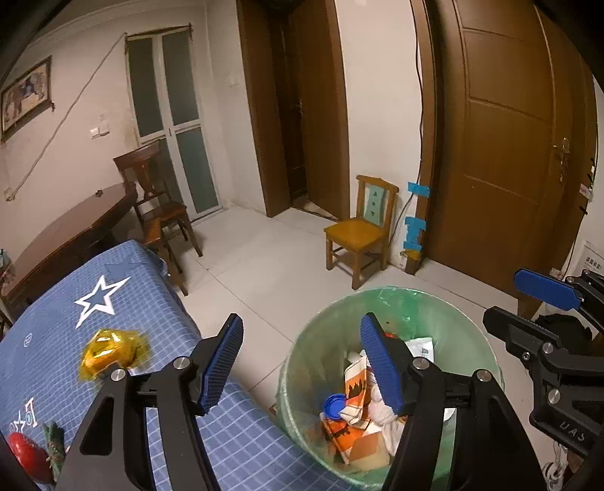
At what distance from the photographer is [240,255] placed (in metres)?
1.599

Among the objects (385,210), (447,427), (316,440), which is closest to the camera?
(316,440)

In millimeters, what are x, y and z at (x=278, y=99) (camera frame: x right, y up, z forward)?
(-203, 1315, 1595)

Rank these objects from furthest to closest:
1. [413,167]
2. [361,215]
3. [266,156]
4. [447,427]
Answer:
[266,156]
[361,215]
[413,167]
[447,427]

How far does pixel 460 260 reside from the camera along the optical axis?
1164 mm

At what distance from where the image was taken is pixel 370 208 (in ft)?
3.900

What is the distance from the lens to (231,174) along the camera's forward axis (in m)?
2.137

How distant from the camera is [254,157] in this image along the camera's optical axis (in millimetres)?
1760

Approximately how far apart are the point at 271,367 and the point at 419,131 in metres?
1.219

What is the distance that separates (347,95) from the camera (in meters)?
0.964

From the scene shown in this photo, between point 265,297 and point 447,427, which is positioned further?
point 265,297

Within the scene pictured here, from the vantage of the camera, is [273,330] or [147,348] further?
[273,330]

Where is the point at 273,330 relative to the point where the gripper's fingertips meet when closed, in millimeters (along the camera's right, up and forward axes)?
(-137, -312, 931)

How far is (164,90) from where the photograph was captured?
1.368m

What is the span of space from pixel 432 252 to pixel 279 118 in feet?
5.044

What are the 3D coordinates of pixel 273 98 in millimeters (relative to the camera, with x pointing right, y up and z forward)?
(-234, 1270, 1521)

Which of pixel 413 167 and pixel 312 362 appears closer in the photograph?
pixel 312 362

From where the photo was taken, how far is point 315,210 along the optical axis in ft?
6.715

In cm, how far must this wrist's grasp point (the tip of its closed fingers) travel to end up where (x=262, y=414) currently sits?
10.9

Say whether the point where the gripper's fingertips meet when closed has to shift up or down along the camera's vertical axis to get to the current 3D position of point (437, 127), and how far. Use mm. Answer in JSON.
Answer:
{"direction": "up", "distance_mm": 621}

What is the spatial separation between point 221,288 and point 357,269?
2.620 feet

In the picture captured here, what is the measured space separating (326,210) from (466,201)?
4.026 ft

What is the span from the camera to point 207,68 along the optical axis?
148.6 centimetres

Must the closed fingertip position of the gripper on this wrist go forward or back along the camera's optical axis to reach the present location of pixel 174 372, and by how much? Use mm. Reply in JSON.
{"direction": "back", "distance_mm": 67}

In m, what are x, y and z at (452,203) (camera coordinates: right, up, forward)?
(0.818, 0.294, 1.045)

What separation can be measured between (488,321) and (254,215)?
212.1cm

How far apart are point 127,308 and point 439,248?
1.469 m
